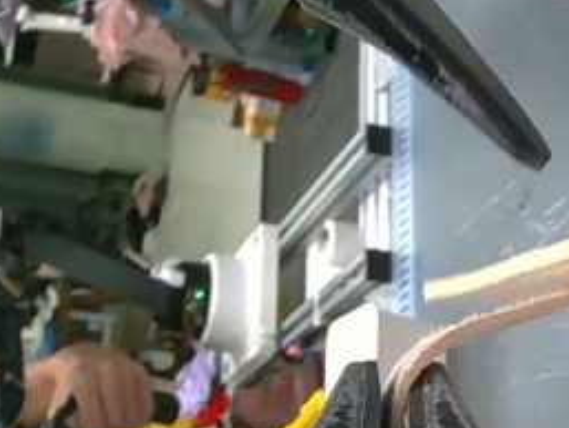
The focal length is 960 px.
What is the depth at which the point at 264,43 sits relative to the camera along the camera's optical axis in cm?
384.6

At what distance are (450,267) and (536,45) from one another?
0.578 feet

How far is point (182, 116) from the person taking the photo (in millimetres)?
5153

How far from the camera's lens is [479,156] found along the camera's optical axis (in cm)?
68.7

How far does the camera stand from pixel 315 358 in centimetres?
96.7

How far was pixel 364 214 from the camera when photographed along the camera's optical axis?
90.8 cm

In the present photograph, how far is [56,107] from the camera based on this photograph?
16.936 ft

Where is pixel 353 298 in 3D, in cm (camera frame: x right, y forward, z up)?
(6.3, 84.7, -7.5)

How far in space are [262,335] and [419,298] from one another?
318 mm

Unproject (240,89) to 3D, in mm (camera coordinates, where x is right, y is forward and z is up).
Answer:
(-171, 4171, 524)

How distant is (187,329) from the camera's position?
1107mm

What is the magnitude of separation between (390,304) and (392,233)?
0.064 m

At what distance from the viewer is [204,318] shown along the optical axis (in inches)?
42.75

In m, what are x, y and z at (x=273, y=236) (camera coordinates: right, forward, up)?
(-0.008, 1.081, -0.025)

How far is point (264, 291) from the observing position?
1.065 meters
